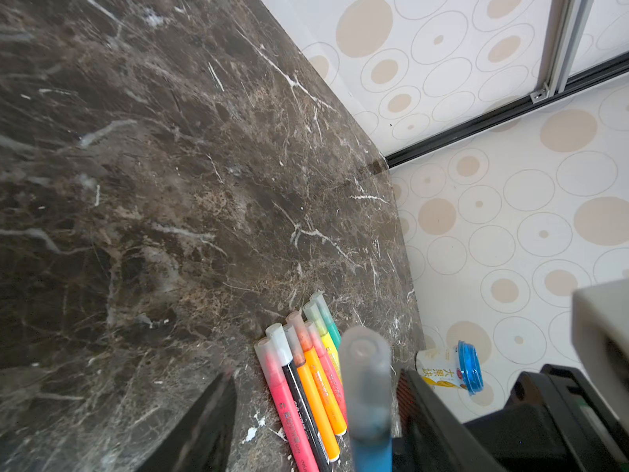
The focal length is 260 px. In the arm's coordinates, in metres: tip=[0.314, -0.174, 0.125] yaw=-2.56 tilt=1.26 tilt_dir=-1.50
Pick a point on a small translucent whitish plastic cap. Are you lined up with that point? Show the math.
Small translucent whitish plastic cap: pixel (276, 335)
Going straight down, the gripper lands at: (316, 385)
Error right in the picture: about 0.090 m (as if seen from straight overhead; perspective puts the point's pixel left of the landing spot)
Error up in the picture: about 0.039 m
Picture right, in the arm's axes = (cos(yaw), sin(yaw)) = (cos(-2.56), sin(-2.56)) = (-0.836, -0.549)
Picture up, in the arm's axes = (-sin(yaw), cos(yaw)) = (0.549, -0.836)
Move = error right * picture right + error up * picture up = 0.090 * (-0.836, -0.549) + 0.039 * (0.549, -0.836) = (-0.054, -0.082) m
New position = tip + move = (0.314, -0.174) + (-0.054, -0.082) = (0.260, -0.256) m
Length of the move = sqrt((-0.054)^2 + (-0.082)^2) = 0.098 m
Lined up (within 0.02 m)? 0.098 >= 0.02, so no
